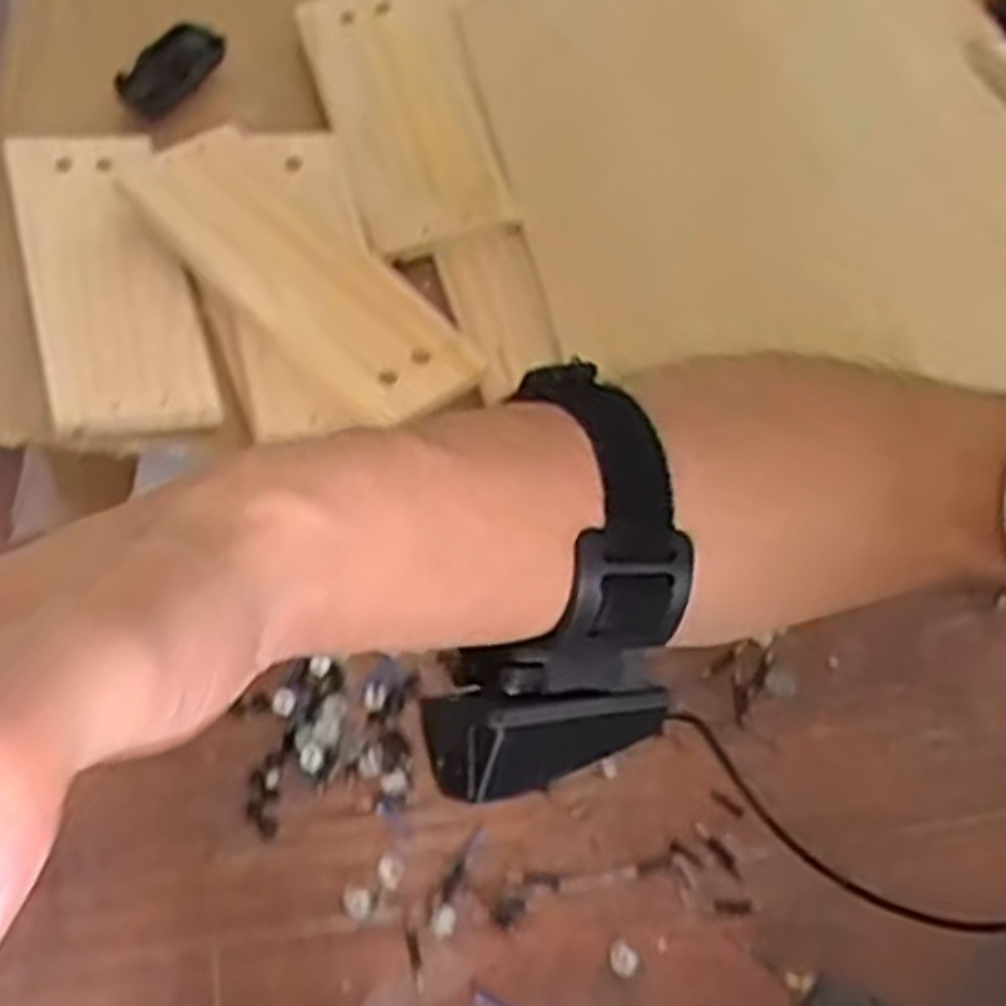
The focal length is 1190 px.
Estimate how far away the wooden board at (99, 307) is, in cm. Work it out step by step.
Opposite edges: (88, 137), (145, 441)
Real size ≈ 22.4 cm
Size in pixels = √((145 − 88)² + (441 − 137)²) = 309 px
Distance from the camera = focal length × real size ÷ size in pixels = 1190 × 22.4 ÷ 309 = 86.3 cm
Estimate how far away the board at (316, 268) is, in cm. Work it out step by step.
Opposite edges: (170, 150), (436, 410)
Real size ≈ 27.2 cm
Size in pixels = √((436 − 170)² + (410 − 150)²) = 372 px
Distance from the camera = focal length × real size ÷ size in pixels = 1190 × 27.2 ÷ 372 = 87.0 cm
